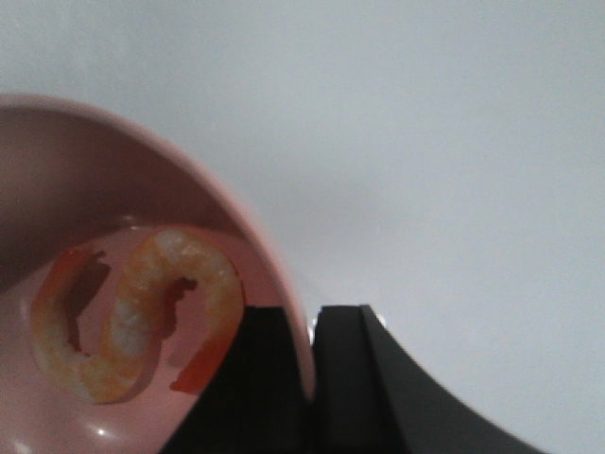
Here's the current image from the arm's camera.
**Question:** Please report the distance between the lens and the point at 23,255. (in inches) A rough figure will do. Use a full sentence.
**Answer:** In camera coordinates, the point at 23,255 has a depth of 6 inches.

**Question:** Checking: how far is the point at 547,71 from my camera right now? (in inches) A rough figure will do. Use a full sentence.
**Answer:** In camera coordinates, the point at 547,71 has a depth of 9 inches.

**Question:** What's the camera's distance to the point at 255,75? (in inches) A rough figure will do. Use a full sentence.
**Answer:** The point at 255,75 appears at a camera distance of 8 inches.

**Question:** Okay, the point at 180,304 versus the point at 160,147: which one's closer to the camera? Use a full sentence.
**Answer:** Looking at the point at 180,304 and the point at 160,147, what sits nearer the lens is the point at 180,304.

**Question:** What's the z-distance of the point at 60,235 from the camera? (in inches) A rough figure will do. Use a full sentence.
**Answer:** The estimated depth of the point at 60,235 from the camera is 6 inches.

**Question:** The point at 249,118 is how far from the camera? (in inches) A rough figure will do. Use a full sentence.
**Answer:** The depth of the point at 249,118 is 8 inches.

